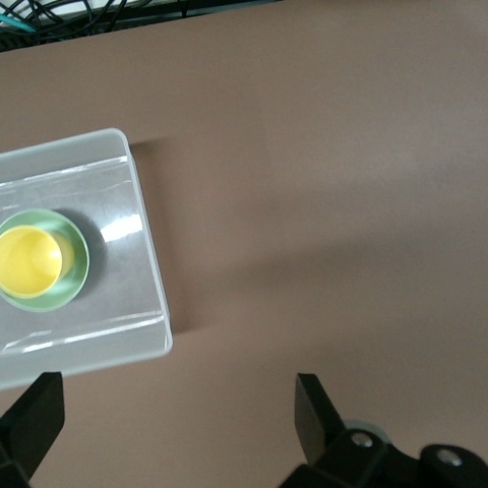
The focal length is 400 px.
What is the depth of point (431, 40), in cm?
49.6
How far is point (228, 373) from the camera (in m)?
0.519
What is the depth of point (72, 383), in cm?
51.8
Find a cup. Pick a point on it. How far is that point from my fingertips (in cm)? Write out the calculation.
Where the fingertips would meet: at (179, 397), depth ~ 16.4 cm
Cup: at (31, 256), depth ~ 45.2 cm
Ahead = object depth - fingertip depth = 45.2 - 16.4 = 28.8 cm
Right of the fingertips ~ -19.0 cm
Down from the fingertips ~ -5.3 cm
Straight-line distance = sqrt(ahead**2 + right**2 + down**2) = sqrt(28.8**2 + (-19.0)**2 + (-5.3)**2) = 34.9 cm
